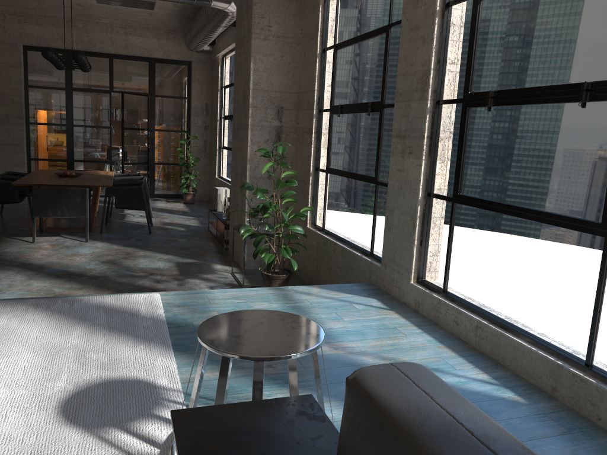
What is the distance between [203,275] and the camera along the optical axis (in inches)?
233

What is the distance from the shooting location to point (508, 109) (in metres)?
2.91

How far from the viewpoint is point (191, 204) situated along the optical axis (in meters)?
11.4

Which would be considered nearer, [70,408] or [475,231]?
[70,408]

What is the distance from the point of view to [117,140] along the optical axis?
17581mm

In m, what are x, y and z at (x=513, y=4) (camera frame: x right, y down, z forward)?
(1.14, -1.22, 2.87)

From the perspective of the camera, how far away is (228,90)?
10.4m

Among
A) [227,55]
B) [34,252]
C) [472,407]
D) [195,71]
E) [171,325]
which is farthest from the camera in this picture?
[195,71]

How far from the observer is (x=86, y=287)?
527cm

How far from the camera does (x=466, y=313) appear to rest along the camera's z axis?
3.16 meters

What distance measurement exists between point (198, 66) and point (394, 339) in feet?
32.9

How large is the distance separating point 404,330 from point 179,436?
7.12 feet

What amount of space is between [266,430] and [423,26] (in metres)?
3.05

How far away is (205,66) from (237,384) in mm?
10467

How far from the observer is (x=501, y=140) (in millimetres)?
2964

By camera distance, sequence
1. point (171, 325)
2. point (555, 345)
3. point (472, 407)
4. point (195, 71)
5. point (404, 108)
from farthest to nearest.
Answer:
point (195, 71)
point (404, 108)
point (171, 325)
point (555, 345)
point (472, 407)

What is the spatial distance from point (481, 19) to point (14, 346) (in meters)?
3.18

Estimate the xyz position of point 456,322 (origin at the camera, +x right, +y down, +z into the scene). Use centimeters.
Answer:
(95, 59, 325)

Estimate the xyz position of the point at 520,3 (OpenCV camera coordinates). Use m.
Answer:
(1.16, -1.20, 2.82)

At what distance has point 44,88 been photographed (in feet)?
36.2

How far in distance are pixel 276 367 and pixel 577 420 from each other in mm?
1393

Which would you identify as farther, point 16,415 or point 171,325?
point 171,325
